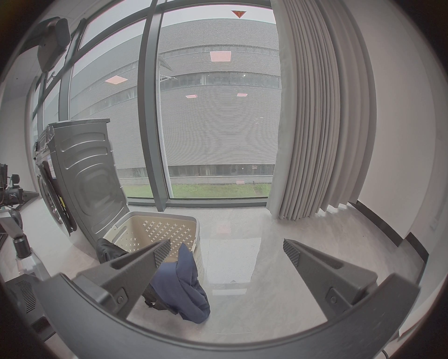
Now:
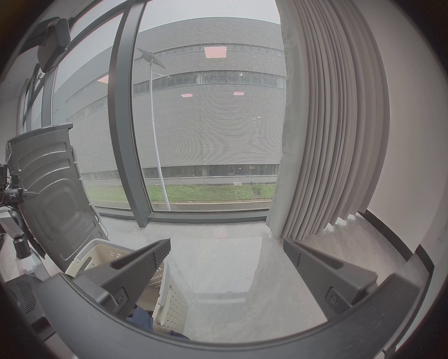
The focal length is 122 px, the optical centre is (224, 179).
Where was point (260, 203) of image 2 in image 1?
[261, 192]
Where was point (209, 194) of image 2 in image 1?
[219, 183]
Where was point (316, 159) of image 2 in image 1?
[303, 152]
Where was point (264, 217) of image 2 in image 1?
[264, 203]
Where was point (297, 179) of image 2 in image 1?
[288, 168]
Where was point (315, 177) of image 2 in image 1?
[303, 167]
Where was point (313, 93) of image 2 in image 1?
[300, 103]
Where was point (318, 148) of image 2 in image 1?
[304, 144]
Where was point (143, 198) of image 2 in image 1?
[162, 186]
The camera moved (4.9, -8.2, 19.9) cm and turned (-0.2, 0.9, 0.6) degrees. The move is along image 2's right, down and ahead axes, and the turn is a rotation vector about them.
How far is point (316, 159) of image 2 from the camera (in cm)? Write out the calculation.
Match in image 1: (303, 152)
Lens distortion: too large to triangulate
Estimated depth: about 50.4 cm
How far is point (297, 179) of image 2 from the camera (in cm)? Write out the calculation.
Match in image 1: (288, 168)
Lens distortion: too large to triangulate
Estimated depth: about 54.6 cm
